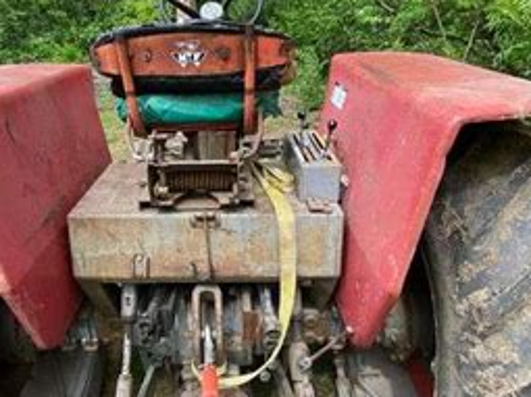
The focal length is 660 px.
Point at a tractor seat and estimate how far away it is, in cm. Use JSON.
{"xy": [192, 59], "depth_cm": 181.5}
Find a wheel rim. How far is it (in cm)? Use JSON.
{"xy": [400, 373], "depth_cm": 231.0}
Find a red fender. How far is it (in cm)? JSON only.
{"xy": [13, 173], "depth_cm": 176.7}
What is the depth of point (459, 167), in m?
1.670
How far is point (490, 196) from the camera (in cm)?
157.8
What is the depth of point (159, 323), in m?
2.045
